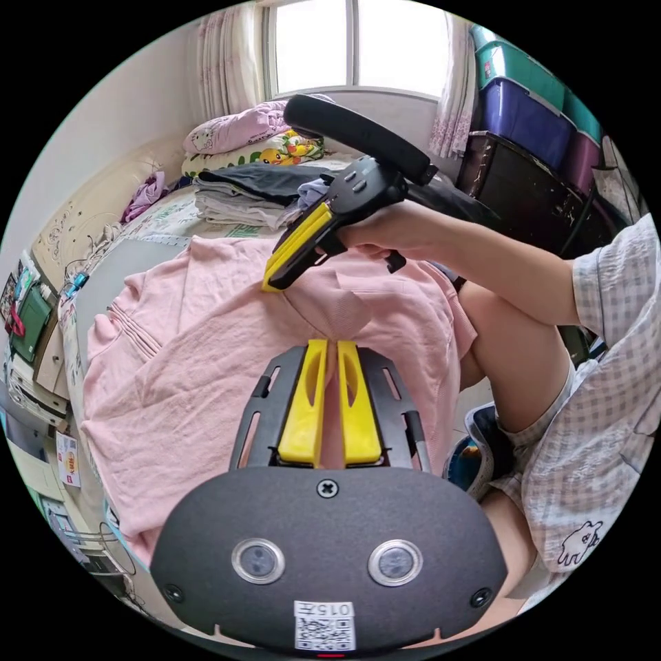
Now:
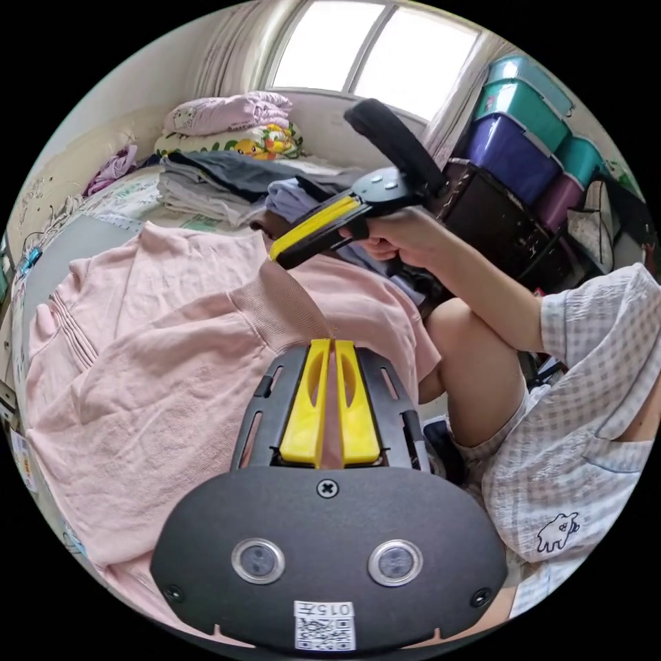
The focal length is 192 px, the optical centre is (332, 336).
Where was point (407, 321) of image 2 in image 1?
[442, 296]
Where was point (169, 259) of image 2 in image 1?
[219, 264]
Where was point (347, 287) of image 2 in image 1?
[382, 270]
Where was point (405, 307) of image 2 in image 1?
[440, 283]
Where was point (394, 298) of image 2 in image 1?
[428, 275]
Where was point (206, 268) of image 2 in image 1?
[253, 267]
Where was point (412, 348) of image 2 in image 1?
[449, 323]
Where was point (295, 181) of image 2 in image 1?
[320, 180]
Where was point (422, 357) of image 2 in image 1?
[462, 331]
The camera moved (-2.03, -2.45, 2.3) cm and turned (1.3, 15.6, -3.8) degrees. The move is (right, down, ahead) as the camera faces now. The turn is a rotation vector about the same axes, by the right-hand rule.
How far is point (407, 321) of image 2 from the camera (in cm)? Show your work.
Same point in image 1: (442, 296)
Lens distortion: too large to triangulate
Depth ~ 30.6 cm
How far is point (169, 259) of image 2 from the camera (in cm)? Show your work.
Same point in image 1: (219, 264)
Lens distortion: too large to triangulate
Depth ~ 26.1 cm
